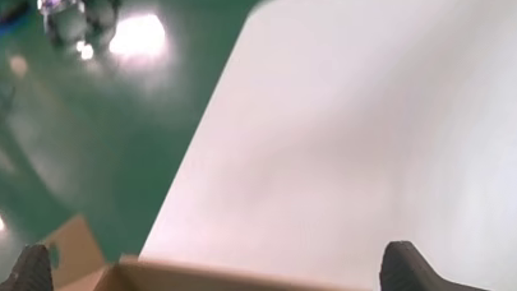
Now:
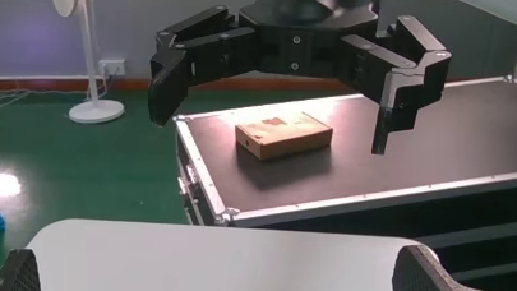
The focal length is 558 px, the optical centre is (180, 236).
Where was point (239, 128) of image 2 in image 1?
out of view
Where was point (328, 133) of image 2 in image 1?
out of view
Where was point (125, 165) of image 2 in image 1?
out of view
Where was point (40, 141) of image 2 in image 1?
out of view
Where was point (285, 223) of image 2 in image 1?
out of view
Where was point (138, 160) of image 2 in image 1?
out of view
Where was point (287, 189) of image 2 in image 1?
out of view
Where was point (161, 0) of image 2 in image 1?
out of view
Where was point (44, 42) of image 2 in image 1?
out of view
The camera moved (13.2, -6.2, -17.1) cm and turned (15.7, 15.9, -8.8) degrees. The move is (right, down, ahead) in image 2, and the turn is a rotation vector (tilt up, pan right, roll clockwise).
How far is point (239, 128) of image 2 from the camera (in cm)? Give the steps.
Same point in image 1: out of view, so can't triangulate
Estimated depth ≈ 159.4 cm
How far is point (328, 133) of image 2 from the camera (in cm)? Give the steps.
Same point in image 1: out of view, so can't triangulate
Estimated depth ≈ 156.6 cm
